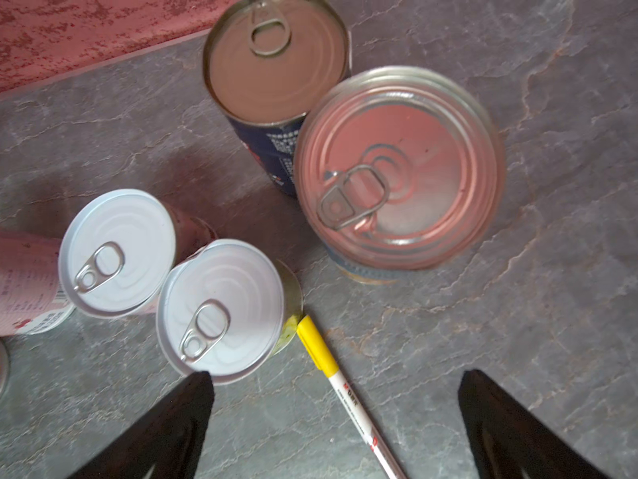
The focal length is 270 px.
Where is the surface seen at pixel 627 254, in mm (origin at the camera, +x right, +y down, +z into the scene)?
(232, 11, 190)

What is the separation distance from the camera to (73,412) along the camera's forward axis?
21.9 centimetres

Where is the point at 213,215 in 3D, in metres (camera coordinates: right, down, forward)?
(-0.090, -0.020, 0.237)

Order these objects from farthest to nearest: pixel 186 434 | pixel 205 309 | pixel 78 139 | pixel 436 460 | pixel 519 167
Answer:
pixel 78 139 > pixel 519 167 > pixel 436 460 > pixel 205 309 > pixel 186 434

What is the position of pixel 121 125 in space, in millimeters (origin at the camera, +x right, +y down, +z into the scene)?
(-191, -103, 267)

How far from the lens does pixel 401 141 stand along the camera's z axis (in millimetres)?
113

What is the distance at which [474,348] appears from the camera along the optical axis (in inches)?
7.55

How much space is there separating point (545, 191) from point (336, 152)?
197mm

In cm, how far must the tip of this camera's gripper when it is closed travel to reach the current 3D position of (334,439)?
12.7

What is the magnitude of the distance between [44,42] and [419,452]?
19.24 inches

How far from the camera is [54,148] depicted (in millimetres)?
271

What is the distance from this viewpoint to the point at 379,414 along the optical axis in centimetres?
19.1

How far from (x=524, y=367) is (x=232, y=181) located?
0.870 feet

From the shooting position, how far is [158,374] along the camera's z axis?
8.51 inches

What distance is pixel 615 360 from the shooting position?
0.179 m

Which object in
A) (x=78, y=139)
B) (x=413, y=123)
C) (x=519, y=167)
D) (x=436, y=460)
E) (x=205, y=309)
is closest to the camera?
(x=413, y=123)

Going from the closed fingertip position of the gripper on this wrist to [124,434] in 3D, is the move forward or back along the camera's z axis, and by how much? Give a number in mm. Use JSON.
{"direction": "back", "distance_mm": 25}

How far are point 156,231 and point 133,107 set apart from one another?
171mm

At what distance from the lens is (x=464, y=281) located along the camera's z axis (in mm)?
201

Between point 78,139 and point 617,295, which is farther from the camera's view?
point 78,139

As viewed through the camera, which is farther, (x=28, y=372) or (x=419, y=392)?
(x=28, y=372)

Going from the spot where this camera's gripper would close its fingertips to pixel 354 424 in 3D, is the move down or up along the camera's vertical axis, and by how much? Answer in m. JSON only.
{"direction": "down", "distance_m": 0.074}

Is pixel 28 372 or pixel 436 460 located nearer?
pixel 436 460

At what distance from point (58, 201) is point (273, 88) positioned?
10.05 inches

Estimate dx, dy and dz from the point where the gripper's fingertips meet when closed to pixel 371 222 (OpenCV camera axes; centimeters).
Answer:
(1.6, -5.6, 1.3)

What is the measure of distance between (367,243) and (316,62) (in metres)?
0.088

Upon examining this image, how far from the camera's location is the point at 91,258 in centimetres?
17.5
